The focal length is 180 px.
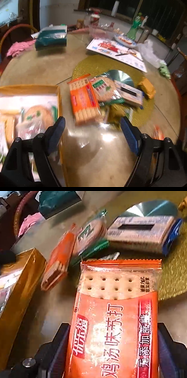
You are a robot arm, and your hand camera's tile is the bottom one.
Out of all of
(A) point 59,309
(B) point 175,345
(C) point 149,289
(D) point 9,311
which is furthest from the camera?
(A) point 59,309

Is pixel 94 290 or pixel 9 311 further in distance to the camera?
pixel 9 311

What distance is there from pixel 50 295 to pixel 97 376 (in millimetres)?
267

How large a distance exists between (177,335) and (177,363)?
112mm

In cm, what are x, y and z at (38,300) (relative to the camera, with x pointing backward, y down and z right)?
(-35.4, 3.3, -11.0)

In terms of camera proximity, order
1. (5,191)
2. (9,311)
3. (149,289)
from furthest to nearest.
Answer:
(5,191) → (9,311) → (149,289)

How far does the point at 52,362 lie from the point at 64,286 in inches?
10.14

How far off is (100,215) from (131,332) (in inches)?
9.43

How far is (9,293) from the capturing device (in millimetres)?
305

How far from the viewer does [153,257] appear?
23.0 cm

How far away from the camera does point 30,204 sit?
4.503ft

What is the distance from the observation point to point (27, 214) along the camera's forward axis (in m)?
1.371

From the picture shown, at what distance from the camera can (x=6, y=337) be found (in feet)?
0.819

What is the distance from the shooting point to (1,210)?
4.090 feet

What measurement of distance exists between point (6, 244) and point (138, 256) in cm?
129.1

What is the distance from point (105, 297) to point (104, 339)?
0.028 meters

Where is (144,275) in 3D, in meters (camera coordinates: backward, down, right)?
(-0.126, -0.006, 0.036)

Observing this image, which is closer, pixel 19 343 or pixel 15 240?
pixel 19 343

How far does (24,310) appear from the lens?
291mm

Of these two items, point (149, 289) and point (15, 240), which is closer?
point (149, 289)

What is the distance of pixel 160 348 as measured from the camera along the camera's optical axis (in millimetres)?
92

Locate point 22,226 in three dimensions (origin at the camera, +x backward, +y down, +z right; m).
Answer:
(-0.726, -0.247, -0.318)

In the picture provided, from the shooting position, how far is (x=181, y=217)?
24.3 cm
